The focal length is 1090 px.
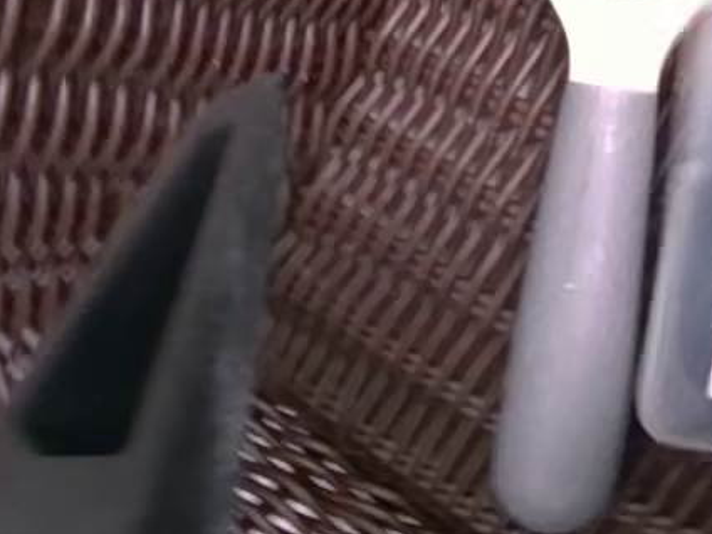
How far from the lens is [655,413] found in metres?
0.192

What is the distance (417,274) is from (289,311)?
3.6cm

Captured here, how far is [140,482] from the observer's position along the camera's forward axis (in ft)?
0.270

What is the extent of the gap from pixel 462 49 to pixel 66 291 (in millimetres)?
95

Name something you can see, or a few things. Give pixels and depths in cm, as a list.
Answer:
- grey-handled white peeler (580,222): 19.6 cm

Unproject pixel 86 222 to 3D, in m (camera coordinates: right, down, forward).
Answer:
(-0.051, -0.009, 0.218)

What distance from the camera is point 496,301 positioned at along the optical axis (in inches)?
9.22

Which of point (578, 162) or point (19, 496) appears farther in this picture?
point (578, 162)

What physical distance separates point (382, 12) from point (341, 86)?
0.74 inches

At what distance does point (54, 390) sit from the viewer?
9.2 cm

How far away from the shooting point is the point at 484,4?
227 mm

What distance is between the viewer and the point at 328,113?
0.803 ft

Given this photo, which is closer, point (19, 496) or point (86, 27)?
point (19, 496)

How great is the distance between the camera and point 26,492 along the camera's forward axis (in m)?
0.083

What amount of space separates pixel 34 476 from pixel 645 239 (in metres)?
0.140

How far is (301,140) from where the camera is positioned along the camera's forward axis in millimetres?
245

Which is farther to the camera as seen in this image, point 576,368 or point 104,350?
point 576,368

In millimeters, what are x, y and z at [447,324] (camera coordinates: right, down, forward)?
(21, 12, 241)
